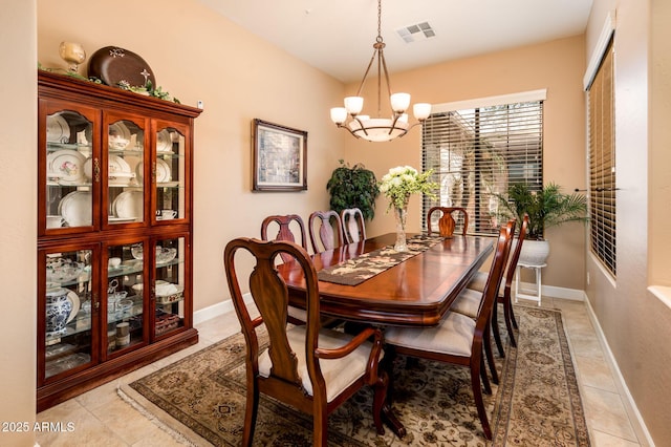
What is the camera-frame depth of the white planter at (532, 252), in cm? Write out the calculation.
Opposite edges: (520, 252), (549, 252)
Real span across the line of sight ≈ 32.3 cm
Apparent span = 549 − 520 = 29 px
Focal length ≈ 340 px
Depth = focal length × real span ÷ apparent span = 340 × 32.3 ÷ 29 = 378.7 cm
